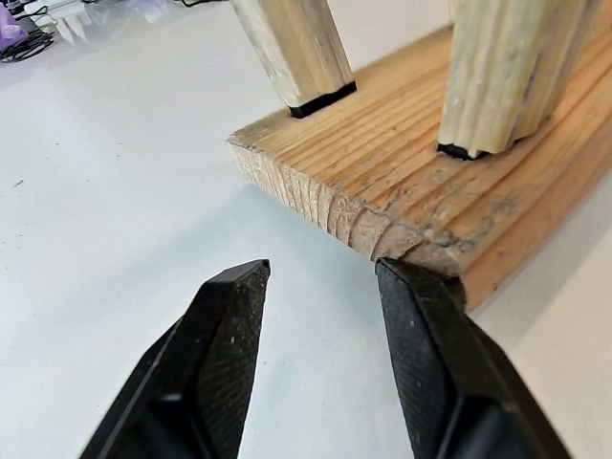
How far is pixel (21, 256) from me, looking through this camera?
The photo places pixel (21, 256) at a depth of 16.8 cm.
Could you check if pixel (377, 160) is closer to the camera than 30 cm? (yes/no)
yes
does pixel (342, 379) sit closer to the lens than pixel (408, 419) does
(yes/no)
no
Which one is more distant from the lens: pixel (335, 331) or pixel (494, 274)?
As for pixel (335, 331) and pixel (494, 274), the farther away is pixel (335, 331).
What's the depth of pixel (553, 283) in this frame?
The estimated depth of pixel (553, 283) from the camera is 11.3 cm.
